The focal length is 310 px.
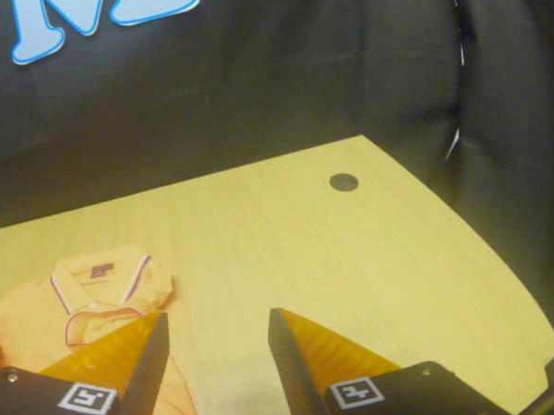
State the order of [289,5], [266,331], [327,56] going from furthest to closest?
1. [327,56]
2. [289,5]
3. [266,331]

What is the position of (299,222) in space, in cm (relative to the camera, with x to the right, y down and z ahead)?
(3.7, 2.7, 47.9)

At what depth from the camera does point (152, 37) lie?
394mm

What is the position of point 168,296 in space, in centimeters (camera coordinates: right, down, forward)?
(-14.1, 14.0, 37.2)

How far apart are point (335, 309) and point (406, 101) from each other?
523mm

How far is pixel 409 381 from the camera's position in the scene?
0.075 meters

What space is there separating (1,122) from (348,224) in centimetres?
66.7

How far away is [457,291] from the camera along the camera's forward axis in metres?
0.340

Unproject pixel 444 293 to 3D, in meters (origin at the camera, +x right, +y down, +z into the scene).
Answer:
(0.229, 0.131, 0.343)

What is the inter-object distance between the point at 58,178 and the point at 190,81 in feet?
1.153

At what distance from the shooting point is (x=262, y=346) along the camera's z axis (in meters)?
0.313

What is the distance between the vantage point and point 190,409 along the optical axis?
0.241m

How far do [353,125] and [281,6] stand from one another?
0.340 meters

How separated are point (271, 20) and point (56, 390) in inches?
23.26

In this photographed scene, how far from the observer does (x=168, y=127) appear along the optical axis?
51.9 centimetres

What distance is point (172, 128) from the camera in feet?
1.718

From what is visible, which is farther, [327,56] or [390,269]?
[327,56]

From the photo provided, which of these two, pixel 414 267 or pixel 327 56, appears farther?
pixel 327 56

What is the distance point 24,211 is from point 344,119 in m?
0.769

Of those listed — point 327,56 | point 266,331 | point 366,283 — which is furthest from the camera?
point 327,56

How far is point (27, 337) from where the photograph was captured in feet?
0.927

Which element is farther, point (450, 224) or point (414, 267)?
point (450, 224)

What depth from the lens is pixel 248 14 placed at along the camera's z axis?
423mm
